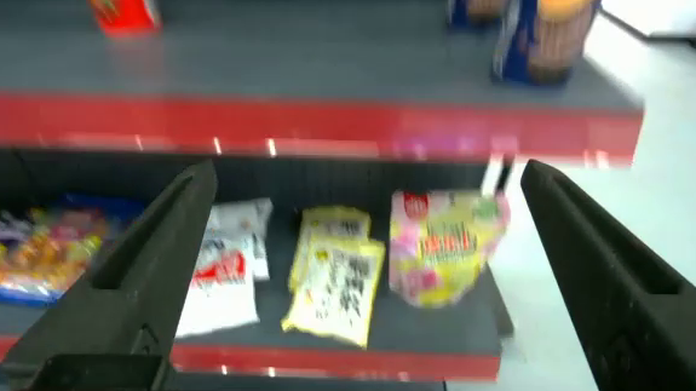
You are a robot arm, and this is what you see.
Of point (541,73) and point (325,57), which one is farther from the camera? Point (325,57)
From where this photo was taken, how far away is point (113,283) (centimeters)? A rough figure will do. Around 8 centimetres
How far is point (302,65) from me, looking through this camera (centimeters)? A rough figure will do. Around 37 centimetres
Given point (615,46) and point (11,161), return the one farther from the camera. Point (615,46)
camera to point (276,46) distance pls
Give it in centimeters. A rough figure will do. Around 41 centimetres
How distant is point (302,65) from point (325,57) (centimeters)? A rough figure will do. Around 3 centimetres
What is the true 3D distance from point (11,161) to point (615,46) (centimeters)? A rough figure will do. Around 307 centimetres
